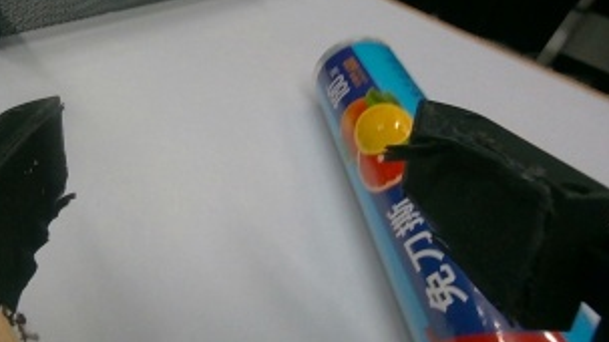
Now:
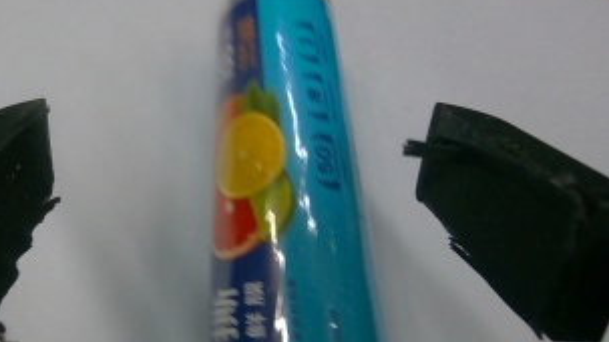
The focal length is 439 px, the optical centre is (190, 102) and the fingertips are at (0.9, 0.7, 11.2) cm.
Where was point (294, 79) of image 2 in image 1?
[399, 86]
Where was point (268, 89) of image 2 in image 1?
[383, 91]
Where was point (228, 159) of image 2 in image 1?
[366, 134]
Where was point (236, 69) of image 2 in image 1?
[350, 86]
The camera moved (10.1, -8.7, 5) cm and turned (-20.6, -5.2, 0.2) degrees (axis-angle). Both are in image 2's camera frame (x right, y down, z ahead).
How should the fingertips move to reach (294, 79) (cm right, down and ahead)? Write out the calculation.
Match in image 1: (399, 86)
Lens distortion: small
With the camera's turn undone = (399, 86) rotated by (20.6, 5.2, -0.2) degrees = (471, -88)
Disparity in x = 471 - 294 = 177 px
Pixels from centre = 471 - 190 = 281 px
Depth = (focal length * move right - pixels from centre * move ahead) / disparity = (439 * 10.1 - 281 * 5) / 177 = (4433.9 - 1405) / 177 = 3028.9 / 177 = 17.1 cm
Right of the camera = (x - centre x) * depth / focal length = (294 - 190) * 17.1 / 439 = 4.1 cm
Down from the camera = (y - centre y) * depth / focal length = (79 - 102) * 17.1 / 439 = -0.9 cm
From the fingertips = (right, down, depth) - fingertips = (4.1, -0.9, 17.1) - (0.9, 0.7, 11.2) = (3.2, -1.6, 5.9) cm
Would the fingertips close on that exact spot? no
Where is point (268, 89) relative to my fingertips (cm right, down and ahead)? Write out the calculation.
Match in image 1: (383, 91)
Lens distortion: small
With the camera's turn undone = (383, 91) rotated by (20.6, 5.2, -0.2) degrees = (451, -81)
Disparity in x = 451 - 268 = 183 px
Pixels from centre = 451 - 190 = 261 px
Depth = (focal length * move right - pixels from centre * move ahead) / disparity = (439 * 10.1 - 261 * 5) / 183 = (4433.9 - 1305) / 183 = 3128.9 / 183 = 17.1 cm
Right of the camera = (x - centre x) * depth / focal length = (268 - 190) * 17.1 / 439 = 3.0 cm
Down from the camera = (y - centre y) * depth / focal length = (89 - 102) * 17.1 / 439 = -0.5 cm
From the fingertips = (right, down, depth) - fingertips = (3.0, -0.5, 17.1) - (0.9, 0.7, 11.2) = (2.1, -1.2, 5.9) cm
Would the fingertips close on that exact spot? no
